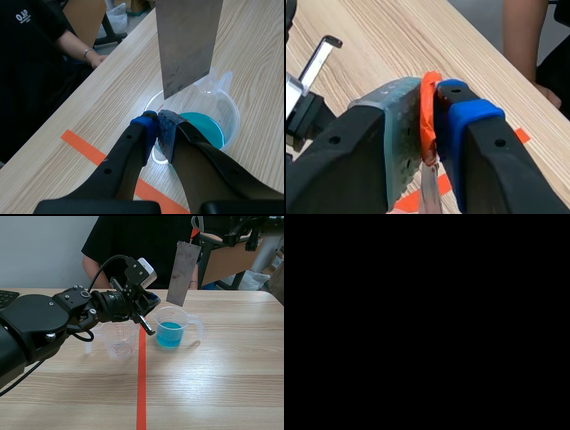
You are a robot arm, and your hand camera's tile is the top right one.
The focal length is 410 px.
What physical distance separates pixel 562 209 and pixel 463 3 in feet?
3.097

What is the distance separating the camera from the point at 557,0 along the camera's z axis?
0.752 m

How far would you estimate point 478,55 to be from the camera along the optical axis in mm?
574

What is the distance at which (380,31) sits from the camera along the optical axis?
1.912ft

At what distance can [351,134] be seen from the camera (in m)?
0.092

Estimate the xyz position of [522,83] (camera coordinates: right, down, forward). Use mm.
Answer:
(130, -33, 551)

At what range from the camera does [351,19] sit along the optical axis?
1.941 feet

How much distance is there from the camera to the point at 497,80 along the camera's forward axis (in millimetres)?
548

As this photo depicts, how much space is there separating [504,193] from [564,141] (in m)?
0.456

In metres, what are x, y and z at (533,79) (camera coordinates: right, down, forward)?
(0.206, -0.052, 0.774)

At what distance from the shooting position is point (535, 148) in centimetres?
48.9

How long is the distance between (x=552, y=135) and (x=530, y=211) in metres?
0.458

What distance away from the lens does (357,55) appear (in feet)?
1.815

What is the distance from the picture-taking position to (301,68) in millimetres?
531

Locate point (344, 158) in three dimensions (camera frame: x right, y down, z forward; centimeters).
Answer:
(-1.6, 1.0, 8.4)
